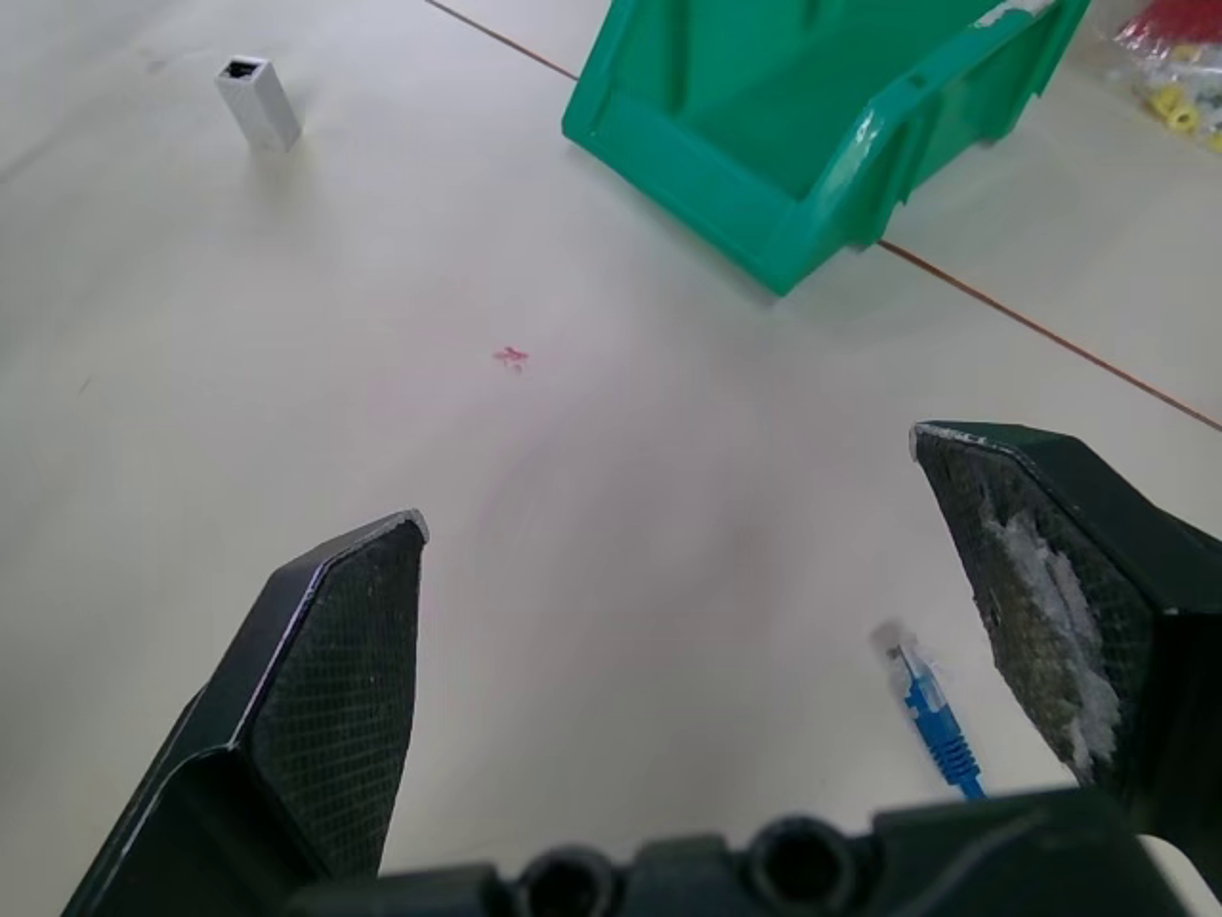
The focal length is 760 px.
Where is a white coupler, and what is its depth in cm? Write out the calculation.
Pixel: (258, 100)
Edge pixels: (233, 115), (285, 91)
Apparent size = sqrt((285 - 233)^2 + (115 - 91)^2) = 57 px
Real size: about 2.4 cm
Distance = focal length * real size / apparent size = 760 * 2.4 / 57 = 32.0 cm
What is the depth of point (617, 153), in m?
0.297
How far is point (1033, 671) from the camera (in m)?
0.076
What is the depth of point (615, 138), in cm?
29.6
